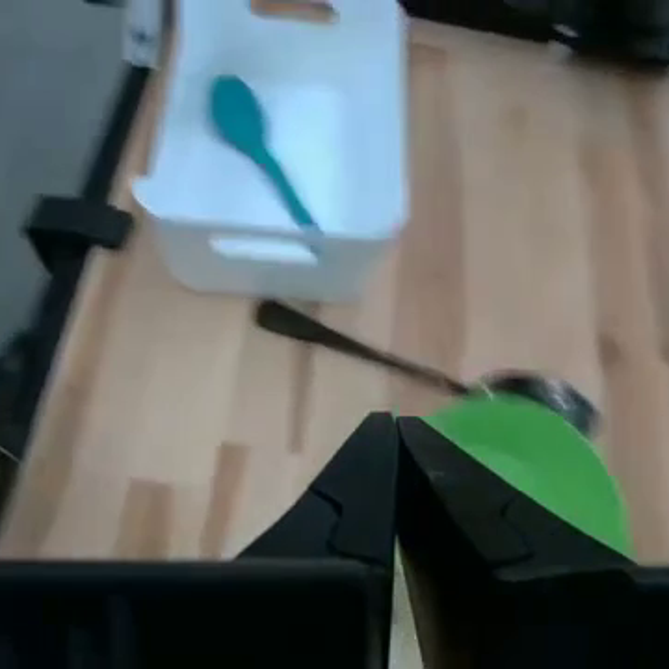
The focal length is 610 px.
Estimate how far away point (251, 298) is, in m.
0.366
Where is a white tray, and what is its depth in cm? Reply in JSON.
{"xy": [275, 207], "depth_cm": 39.5}
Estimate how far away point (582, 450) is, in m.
0.305
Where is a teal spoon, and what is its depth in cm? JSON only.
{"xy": [257, 138], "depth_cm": 41.0}
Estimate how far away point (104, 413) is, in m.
0.326
